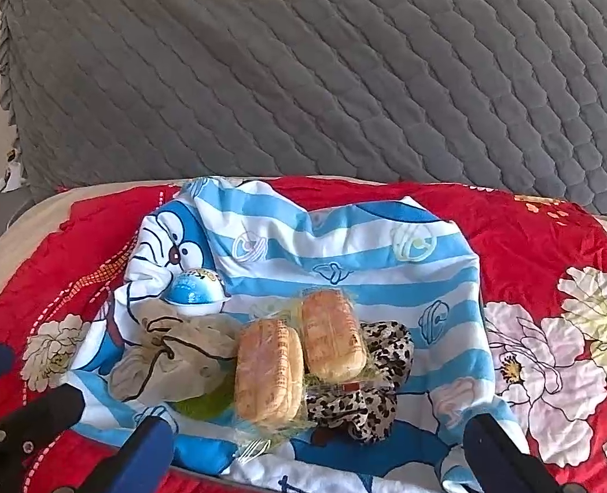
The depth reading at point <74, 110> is 0.544m.
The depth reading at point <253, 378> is 0.199m.
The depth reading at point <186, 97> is 0.528m.
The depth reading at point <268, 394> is 0.184m.
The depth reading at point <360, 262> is 0.302m.
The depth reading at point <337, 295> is 0.253m.
